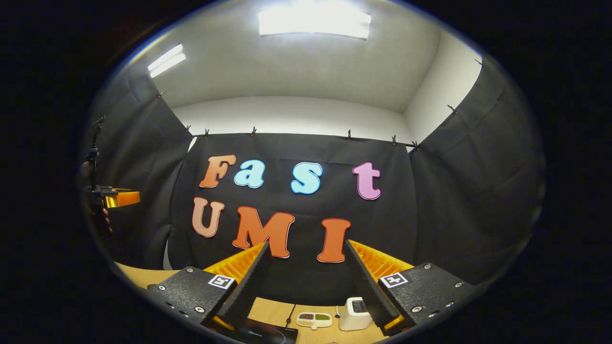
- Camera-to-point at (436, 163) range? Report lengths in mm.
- 712 millimeters.
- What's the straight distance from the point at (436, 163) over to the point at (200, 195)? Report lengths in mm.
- 1527 millimeters.
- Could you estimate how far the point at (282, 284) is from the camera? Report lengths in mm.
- 602 millimeters.
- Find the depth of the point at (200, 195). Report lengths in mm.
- 802 millimeters.
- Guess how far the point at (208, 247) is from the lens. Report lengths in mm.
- 679 millimeters.
